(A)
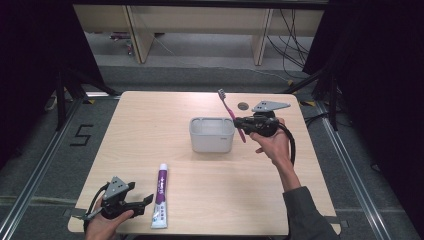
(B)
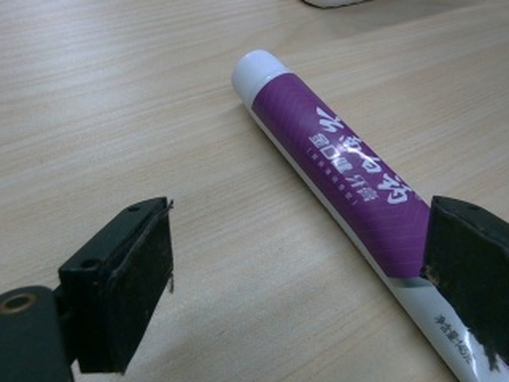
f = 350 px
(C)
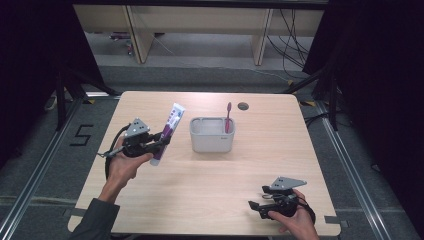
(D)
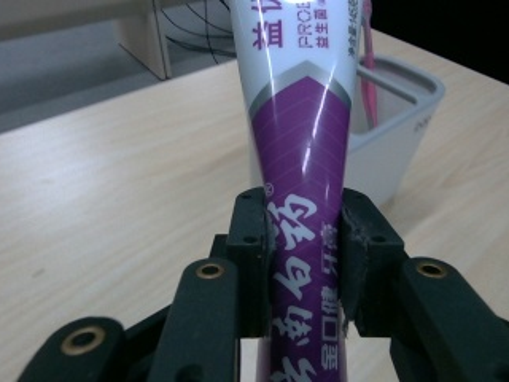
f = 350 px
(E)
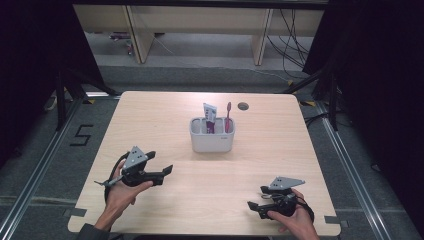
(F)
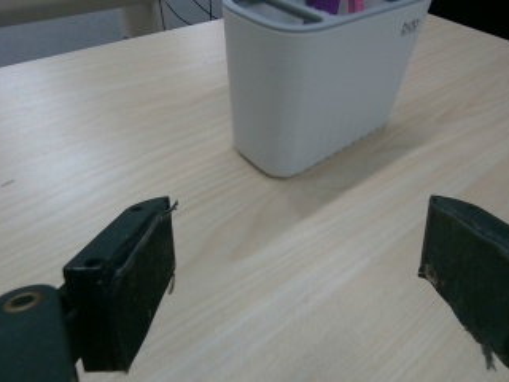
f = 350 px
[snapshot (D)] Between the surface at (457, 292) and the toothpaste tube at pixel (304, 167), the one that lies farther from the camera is the toothpaste tube at pixel (304, 167).
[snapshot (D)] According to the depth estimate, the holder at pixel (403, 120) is 22.0 centimetres from the camera.
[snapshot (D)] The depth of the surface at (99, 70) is 184.4 centimetres.
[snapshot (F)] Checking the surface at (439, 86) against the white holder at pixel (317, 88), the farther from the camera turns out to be the surface at (439, 86).
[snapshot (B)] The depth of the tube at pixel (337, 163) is 14.2 centimetres.
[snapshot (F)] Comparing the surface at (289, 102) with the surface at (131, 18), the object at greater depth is the surface at (131, 18).
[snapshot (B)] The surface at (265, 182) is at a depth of 16.2 centimetres.
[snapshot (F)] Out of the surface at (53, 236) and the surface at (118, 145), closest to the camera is the surface at (53, 236).
